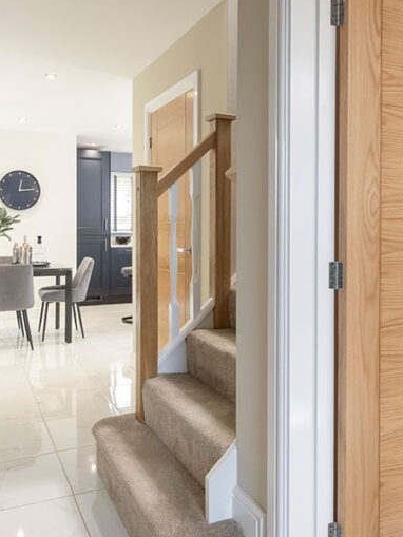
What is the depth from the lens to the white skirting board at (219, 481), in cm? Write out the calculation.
Edges: (230, 444), (230, 518)
Real span across the view ≈ 25.8 cm
Span in the image = 518 − 444 = 74 px
Focal length ≈ 460 px
Depth = focal length × real span / span in the image = 460 × 25.8 / 74 = 160.4 cm
